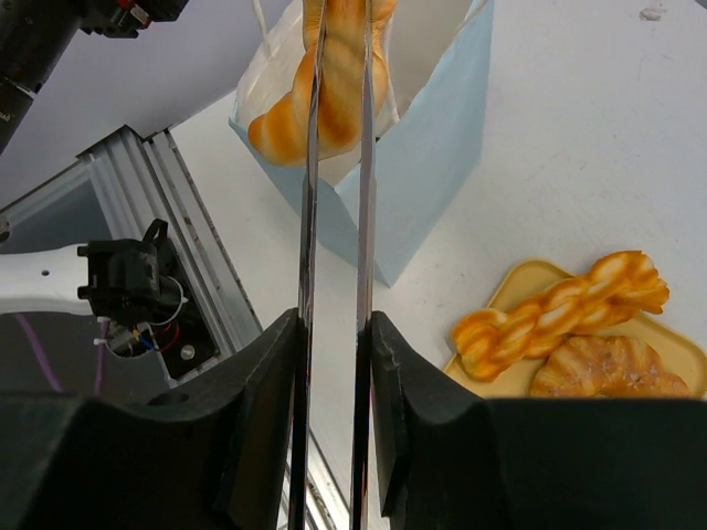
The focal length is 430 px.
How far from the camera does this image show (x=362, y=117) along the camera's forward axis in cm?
15.9

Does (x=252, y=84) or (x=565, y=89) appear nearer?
(x=252, y=84)

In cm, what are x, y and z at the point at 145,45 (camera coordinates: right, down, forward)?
(-28.7, -31.1, 58.9)

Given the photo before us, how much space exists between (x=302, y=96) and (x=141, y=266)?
366mm

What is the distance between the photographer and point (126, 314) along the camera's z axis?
47.6 centimetres

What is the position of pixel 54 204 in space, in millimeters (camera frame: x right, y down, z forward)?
(-476, -106, 681)

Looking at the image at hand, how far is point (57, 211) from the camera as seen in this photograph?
26.65 inches

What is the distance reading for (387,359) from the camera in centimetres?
9.9

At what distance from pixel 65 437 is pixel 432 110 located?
32.7 centimetres

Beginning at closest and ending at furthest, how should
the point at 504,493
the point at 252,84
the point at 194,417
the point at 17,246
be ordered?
the point at 504,493 → the point at 194,417 → the point at 252,84 → the point at 17,246

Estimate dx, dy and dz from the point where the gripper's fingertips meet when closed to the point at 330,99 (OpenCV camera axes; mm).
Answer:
(-2, -82, 15)

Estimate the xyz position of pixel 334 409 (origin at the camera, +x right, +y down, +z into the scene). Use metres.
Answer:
(-0.023, 0.160, 0.504)

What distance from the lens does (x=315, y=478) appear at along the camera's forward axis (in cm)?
49.0

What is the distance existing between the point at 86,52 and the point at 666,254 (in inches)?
29.66

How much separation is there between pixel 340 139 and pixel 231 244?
0.455 meters

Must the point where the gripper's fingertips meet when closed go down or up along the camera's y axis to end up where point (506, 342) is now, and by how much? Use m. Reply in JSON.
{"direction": "down", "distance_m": 0.058}

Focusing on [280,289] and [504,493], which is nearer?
[504,493]

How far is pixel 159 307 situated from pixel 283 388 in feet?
1.508

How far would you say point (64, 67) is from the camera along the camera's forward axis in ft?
1.843

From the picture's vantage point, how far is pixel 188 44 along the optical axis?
619 millimetres

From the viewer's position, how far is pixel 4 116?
0.231m

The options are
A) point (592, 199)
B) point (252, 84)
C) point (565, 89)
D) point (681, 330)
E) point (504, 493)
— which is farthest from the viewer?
point (565, 89)

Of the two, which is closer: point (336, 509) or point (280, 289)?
point (336, 509)

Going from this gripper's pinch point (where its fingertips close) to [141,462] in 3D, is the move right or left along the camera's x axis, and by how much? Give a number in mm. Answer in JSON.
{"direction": "left", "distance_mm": 17}

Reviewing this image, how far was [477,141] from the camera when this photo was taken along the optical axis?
0.503 meters

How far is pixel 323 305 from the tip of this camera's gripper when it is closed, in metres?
0.395

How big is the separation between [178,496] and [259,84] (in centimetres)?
33.6
